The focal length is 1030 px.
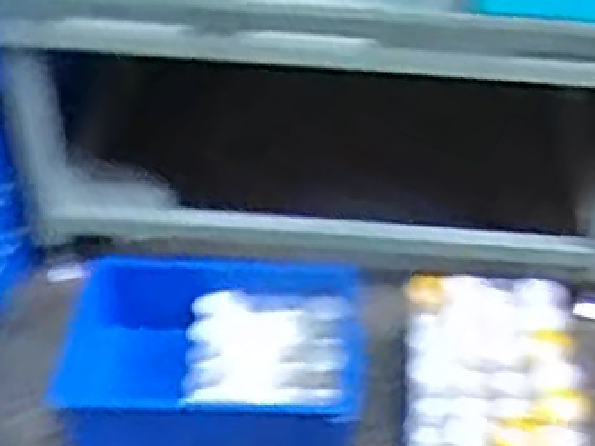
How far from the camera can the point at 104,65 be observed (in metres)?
1.754

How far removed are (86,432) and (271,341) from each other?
33.9cm

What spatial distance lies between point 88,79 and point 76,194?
0.223m

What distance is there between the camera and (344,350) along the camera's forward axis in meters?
1.723

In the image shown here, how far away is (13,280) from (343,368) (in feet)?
2.047

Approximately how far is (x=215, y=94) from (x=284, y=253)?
33.0 cm

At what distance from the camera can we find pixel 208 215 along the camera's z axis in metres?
1.875

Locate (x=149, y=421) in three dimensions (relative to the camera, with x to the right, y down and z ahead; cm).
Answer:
(-22.8, 30.9, 160.7)

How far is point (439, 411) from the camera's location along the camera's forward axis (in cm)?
157.4

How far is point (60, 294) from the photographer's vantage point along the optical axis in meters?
1.927

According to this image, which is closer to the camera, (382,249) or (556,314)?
(556,314)

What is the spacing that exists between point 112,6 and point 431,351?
0.735 metres

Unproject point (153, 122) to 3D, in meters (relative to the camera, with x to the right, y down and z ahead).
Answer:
(-0.258, -0.180, 1.882)

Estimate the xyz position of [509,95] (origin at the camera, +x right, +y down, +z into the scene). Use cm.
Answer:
(35.3, -21.1, 169.3)

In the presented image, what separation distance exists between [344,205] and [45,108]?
1.992ft

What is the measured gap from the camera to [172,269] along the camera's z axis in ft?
5.839

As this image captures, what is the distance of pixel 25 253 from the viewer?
6.205 feet

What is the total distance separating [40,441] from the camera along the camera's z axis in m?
1.778

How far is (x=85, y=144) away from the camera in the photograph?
1.935 metres

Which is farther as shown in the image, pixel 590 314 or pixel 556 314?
pixel 590 314

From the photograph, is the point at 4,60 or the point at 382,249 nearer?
the point at 4,60
